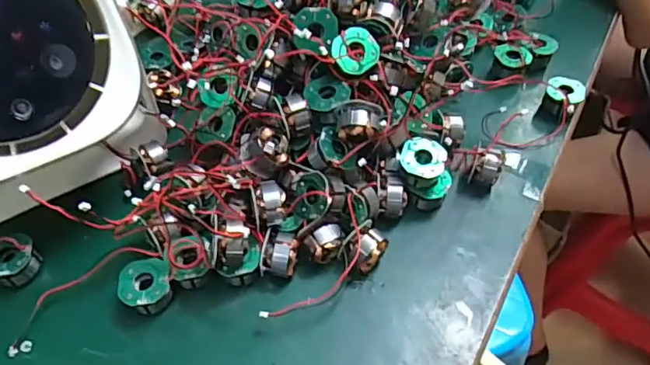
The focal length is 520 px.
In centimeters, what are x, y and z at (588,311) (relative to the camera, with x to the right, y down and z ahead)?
(54.8, 26.7, 108.1)

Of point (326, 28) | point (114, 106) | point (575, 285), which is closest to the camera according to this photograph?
point (114, 106)

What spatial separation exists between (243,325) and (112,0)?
212 mm

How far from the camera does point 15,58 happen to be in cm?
28.7

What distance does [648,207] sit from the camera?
752 millimetres

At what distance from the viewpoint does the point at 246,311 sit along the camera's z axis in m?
0.34

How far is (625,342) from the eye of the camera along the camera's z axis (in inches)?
42.07

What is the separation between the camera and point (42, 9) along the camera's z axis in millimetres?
290

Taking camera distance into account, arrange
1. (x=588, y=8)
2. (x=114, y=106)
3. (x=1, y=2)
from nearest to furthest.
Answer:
(x=1, y=2) → (x=114, y=106) → (x=588, y=8)

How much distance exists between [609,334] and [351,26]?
3.327 feet

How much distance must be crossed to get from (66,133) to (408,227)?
23.3 centimetres

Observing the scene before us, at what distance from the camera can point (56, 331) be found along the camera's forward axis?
1.078ft

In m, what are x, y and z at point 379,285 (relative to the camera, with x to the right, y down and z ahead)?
(0.037, 0.069, 0.347)

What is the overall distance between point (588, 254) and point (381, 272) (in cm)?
77.1

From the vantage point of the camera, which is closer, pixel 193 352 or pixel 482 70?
pixel 193 352

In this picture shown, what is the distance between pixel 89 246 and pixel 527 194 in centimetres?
32.0

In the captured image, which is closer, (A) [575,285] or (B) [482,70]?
(B) [482,70]

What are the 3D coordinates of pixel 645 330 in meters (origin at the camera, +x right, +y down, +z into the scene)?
(0.634, 0.293, 1.030)

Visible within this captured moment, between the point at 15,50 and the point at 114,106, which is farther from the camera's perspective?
the point at 114,106

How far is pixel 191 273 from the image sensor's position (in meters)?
0.33

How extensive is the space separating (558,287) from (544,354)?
14.7 cm

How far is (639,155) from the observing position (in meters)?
0.74

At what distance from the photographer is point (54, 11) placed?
0.29m
